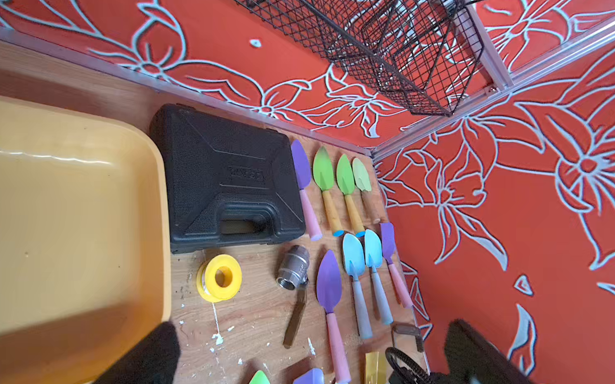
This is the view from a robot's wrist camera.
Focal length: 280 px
Seen from the camera, which is farther off, the surface at 282,196 or the surface at 297,168?
The surface at 297,168.
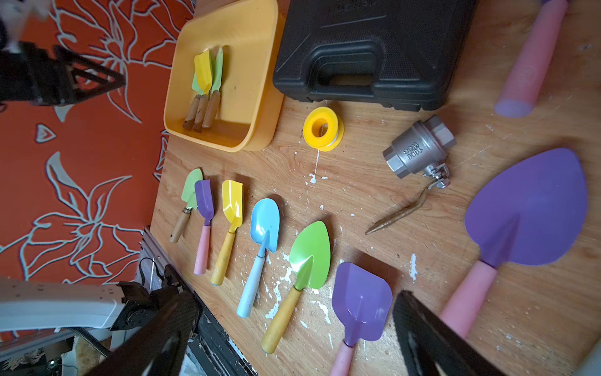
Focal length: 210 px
Seen from the camera, which is farther off, the surface at 184,58 or the surface at 224,145?
The surface at 184,58.
